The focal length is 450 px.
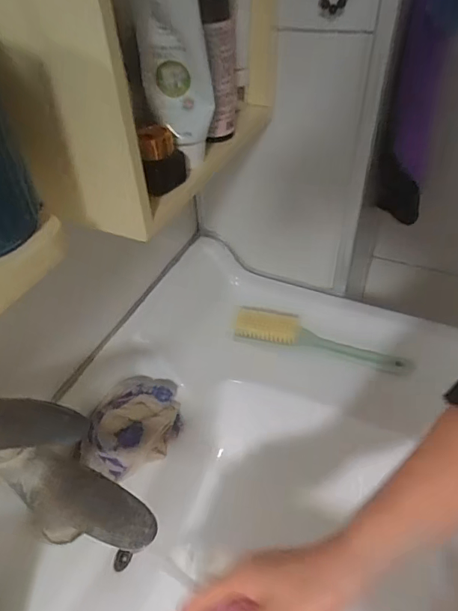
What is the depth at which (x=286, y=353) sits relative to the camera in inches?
23.11

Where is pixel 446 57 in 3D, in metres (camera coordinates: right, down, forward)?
(0.209, -0.239, 0.456)

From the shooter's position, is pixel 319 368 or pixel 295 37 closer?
pixel 295 37

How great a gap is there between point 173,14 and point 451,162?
1.375 feet

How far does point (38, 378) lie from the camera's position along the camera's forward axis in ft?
1.468

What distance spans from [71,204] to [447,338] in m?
0.458

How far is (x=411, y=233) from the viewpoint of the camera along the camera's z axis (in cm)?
67.5

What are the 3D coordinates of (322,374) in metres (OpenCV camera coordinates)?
(0.119, 0.089, 0.568)

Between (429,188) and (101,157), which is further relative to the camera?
(429,188)

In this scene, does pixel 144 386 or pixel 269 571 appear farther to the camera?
pixel 144 386

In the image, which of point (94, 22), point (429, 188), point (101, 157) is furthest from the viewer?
point (429, 188)

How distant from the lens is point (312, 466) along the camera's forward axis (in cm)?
55.9

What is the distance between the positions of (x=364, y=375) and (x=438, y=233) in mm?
260

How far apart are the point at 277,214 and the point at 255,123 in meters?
0.128

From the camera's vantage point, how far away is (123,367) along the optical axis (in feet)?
1.781

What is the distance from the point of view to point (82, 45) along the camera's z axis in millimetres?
255

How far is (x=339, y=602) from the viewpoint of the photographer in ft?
0.944

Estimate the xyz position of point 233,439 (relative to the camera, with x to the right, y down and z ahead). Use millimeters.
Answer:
(5, 174, 571)

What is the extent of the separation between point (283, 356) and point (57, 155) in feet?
1.231

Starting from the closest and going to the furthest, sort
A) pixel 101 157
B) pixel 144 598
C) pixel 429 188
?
pixel 101 157 < pixel 144 598 < pixel 429 188

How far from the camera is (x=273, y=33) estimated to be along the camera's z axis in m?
0.444

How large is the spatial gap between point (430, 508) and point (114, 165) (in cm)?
31.7

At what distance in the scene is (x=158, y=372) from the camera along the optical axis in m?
0.555
